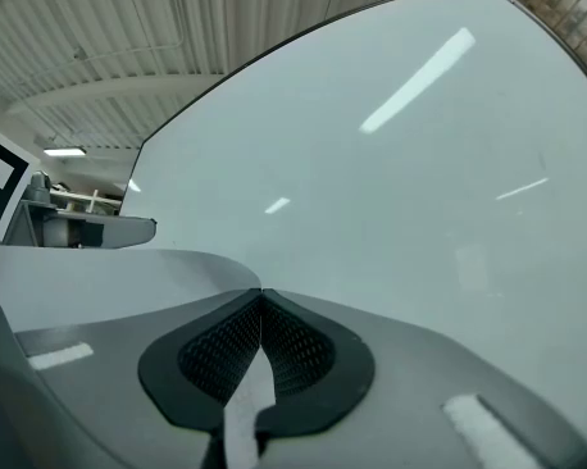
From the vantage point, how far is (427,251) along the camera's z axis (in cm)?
15.3

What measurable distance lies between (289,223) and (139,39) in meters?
2.069

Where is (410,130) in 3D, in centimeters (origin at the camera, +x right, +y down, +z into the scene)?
(12.4, -10.0, 16.8)

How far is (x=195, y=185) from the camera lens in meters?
0.328

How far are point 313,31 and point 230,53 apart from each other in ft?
5.011

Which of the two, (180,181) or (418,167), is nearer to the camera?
(418,167)

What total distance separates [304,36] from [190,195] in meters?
0.392

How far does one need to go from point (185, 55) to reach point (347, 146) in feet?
6.347

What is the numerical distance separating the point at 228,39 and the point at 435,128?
1766 millimetres

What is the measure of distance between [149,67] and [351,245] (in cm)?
225.6

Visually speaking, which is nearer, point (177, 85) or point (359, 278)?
point (359, 278)

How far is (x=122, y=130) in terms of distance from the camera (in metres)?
1.856

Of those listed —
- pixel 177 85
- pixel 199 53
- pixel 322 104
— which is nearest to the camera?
pixel 322 104

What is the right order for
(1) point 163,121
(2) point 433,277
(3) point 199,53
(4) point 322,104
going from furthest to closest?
(1) point 163,121 → (3) point 199,53 → (4) point 322,104 → (2) point 433,277

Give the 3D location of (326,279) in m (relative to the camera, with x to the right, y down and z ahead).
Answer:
(0.032, 0.044, 0.191)

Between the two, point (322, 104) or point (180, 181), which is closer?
point (322, 104)

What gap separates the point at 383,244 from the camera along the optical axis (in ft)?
0.563

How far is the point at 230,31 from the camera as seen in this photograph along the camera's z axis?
927 mm

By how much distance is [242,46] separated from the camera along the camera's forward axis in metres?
1.092

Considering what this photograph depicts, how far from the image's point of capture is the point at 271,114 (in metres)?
0.264

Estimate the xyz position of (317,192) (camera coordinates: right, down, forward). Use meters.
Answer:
(0.027, -0.045, 0.210)

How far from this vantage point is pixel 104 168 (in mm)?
2502

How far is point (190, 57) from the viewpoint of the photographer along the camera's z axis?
108.7 centimetres
